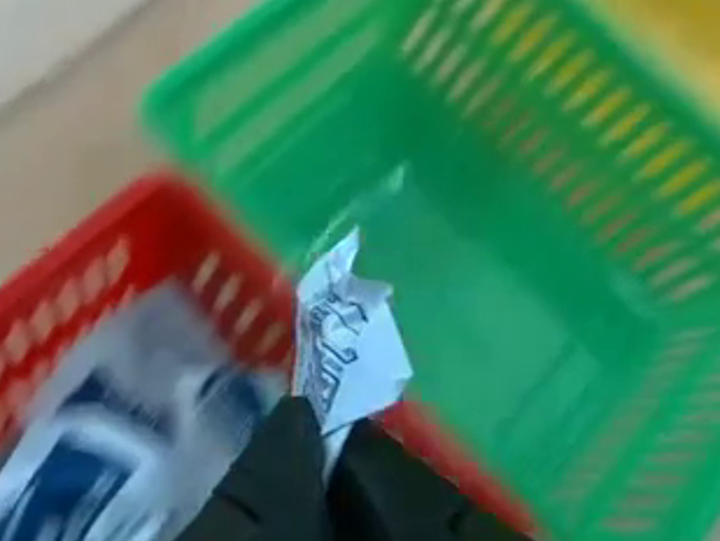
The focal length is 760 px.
> How far away from the viewer does pixel column 662, row 458 sit? A rough figure will do.
The camera is 0.19 m from pixel column 662, row 458.
> What's the z-distance of pixel column 567, row 362 from the camera? A rough figure will do.
It's 0.24 m away.
> Which is the far one, pixel column 243, row 308 or pixel column 485, row 110?
Pixel column 485, row 110 sits farther back.
> Of pixel column 201, row 110 and pixel column 357, row 402, which has the smaller depth?
Pixel column 357, row 402, I think.
